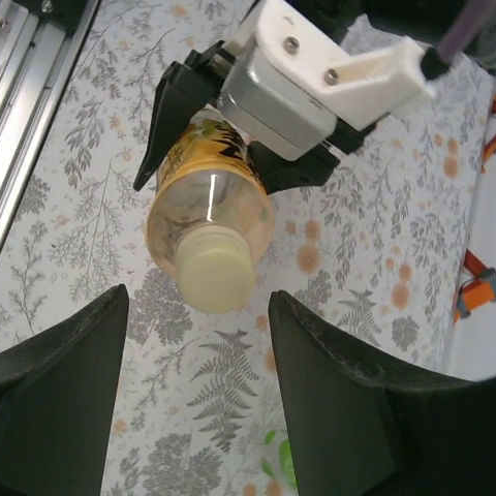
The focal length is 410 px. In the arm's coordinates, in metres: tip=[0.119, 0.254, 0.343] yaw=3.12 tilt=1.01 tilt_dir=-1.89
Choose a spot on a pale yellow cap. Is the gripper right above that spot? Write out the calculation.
Pale yellow cap: pixel (213, 253)
Going straight down, the gripper lands at: (192, 298)
Error right in the image ≈ 0.005 m
Error up in the image ≈ 0.017 m
Image right, in the arm's axes = (cos(yaw), sin(yaw)) = (cos(3.12), sin(3.12)) = (-1.000, 0.022)
Image up, in the arm's axes = (-sin(yaw), cos(yaw)) = (-0.022, -1.000)
Move = error right · image right + error up · image up = 0.005 · (-1.000, 0.022) + 0.017 · (-0.022, -1.000) = (-0.005, -0.017) m
New position = tip + move = (0.119, 0.254) + (-0.005, -0.017) = (0.114, 0.237) m
Distance to move = √((-0.005)² + (-0.017)²) = 0.018 m
Lined up (within 0.02 m)? 0.018 < 0.02, so yes
